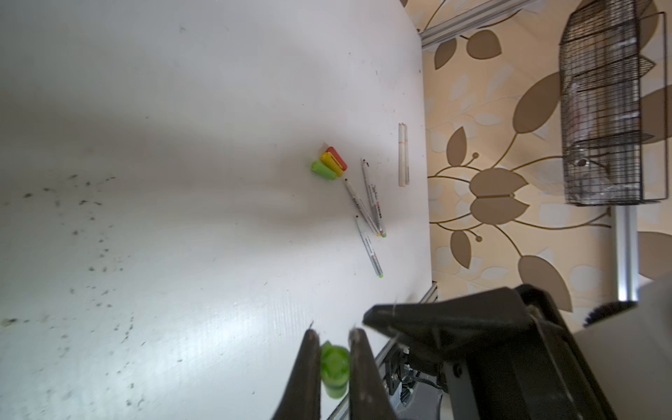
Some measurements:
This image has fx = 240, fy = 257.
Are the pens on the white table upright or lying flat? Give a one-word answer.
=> Flat
Is the spot at pixel [478, 316] nearer to the point the photo was taken from than the spot at pixel [338, 155]? Write 1 for yes and 0 for no.
=> 1
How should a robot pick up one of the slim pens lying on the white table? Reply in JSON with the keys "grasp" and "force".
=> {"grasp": "pinch across the middle of the barrel", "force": "gentle but firm"}
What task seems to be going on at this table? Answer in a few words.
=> Picking up or sorting small stationery items
Estimate the camera's range to the lime green pen cap at [334, 366]. No need to be exact. Write numbers in words.
=> Nine centimetres.
